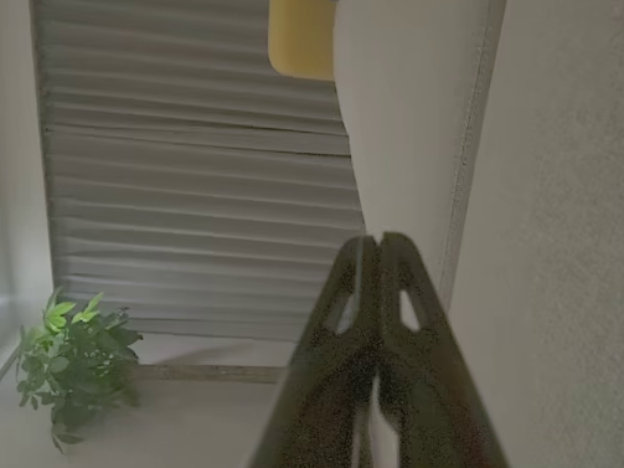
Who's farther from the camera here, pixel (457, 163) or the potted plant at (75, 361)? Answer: potted plant at (75, 361)
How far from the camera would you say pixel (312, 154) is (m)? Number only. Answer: 3.946
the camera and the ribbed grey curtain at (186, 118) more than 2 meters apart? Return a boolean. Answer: true
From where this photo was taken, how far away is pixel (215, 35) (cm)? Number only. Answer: 365.4
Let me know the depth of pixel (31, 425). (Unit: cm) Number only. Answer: 351.6
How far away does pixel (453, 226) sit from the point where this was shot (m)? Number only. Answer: 0.639
